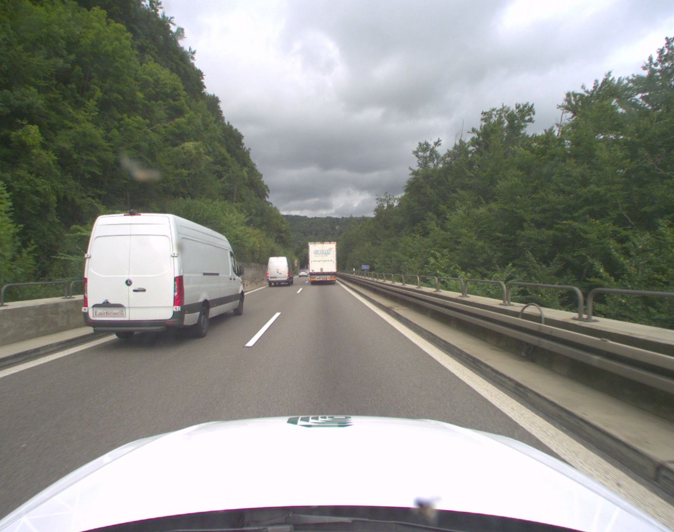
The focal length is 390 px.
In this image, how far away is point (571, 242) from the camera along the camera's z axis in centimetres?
1815

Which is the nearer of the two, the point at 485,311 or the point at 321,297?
the point at 485,311

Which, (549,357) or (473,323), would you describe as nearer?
(549,357)

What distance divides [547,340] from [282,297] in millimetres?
16303

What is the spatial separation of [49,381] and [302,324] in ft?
19.8

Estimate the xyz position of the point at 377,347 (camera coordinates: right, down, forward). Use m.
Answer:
(0.75, 1.54, 7.55)

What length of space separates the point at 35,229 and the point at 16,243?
11.2 m

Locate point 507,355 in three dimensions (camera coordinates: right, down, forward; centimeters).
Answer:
(257, 134, 612)

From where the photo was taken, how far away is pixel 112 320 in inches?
237

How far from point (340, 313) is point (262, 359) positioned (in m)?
6.70

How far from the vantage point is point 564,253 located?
59.9 feet

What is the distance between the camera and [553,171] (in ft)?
77.7

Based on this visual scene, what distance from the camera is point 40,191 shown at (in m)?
19.6

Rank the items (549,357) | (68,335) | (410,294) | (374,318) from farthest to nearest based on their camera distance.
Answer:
(410,294) → (374,318) → (68,335) → (549,357)

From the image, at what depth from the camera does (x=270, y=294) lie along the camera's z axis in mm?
23697

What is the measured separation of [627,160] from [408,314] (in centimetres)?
1128

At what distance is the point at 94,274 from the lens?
237 inches

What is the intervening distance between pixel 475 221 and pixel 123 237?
25094 millimetres

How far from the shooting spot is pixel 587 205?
19.2m

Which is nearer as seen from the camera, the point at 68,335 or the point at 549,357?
the point at 549,357

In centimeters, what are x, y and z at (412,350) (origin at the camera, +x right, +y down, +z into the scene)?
(134, 153, 724)

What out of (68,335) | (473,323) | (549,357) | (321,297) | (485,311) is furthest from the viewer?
(321,297)

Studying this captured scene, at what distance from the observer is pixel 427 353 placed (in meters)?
6.91
